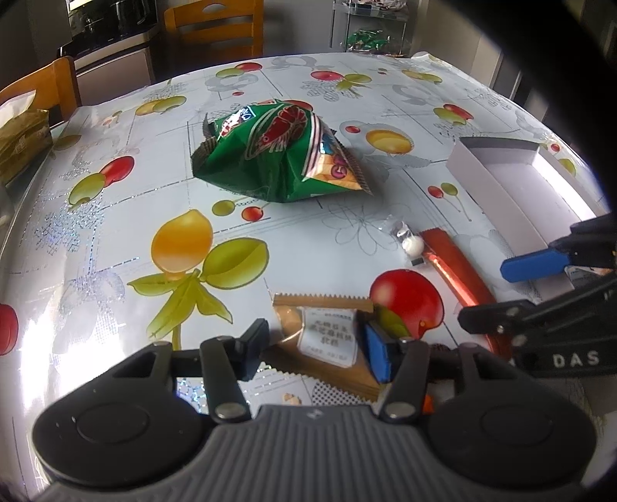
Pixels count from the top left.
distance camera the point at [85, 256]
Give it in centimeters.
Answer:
19.1
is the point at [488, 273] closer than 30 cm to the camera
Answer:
Yes.
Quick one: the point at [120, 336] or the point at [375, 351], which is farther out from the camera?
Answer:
point at [120, 336]
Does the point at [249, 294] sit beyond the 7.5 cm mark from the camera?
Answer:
Yes.
